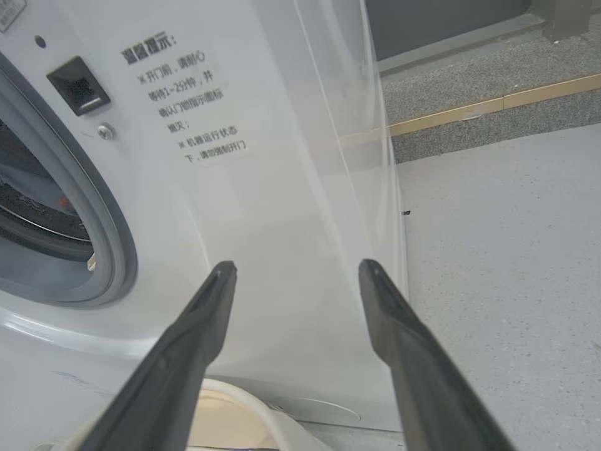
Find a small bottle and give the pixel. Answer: This image doesn't seem to have a small bottle in it.
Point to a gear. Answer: The camera can't see the gear from here.
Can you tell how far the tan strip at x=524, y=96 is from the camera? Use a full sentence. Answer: Looking through the camera, the tan strip at x=524, y=96 is about 72.7 centimetres away.
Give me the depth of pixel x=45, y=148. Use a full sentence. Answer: The camera is separated from pixel x=45, y=148 by 17.8 centimetres.
